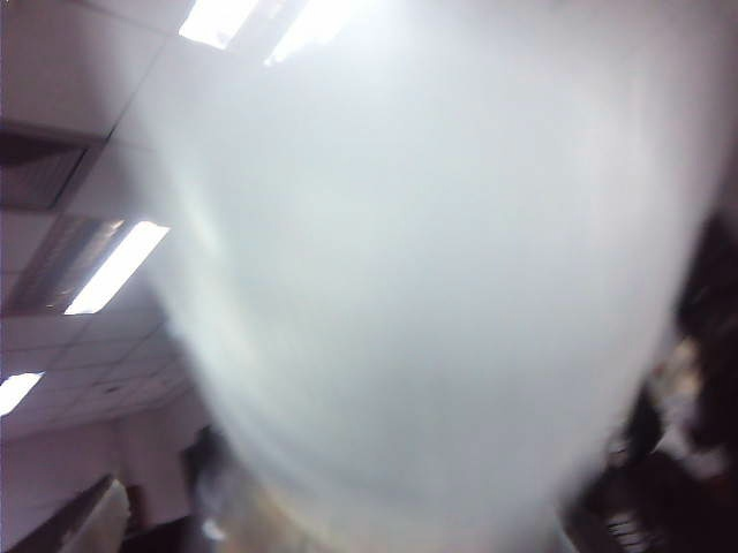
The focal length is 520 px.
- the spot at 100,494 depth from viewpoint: 8.8 cm
